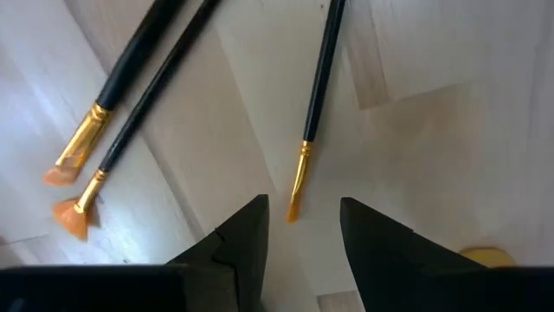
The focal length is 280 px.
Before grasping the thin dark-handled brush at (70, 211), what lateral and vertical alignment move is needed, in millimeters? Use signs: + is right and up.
-119, -20
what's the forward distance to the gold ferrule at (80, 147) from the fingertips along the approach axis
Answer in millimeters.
26
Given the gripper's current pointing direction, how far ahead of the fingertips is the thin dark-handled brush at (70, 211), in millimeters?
30
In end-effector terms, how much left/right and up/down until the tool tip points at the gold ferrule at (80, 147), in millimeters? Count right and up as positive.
-103, 16
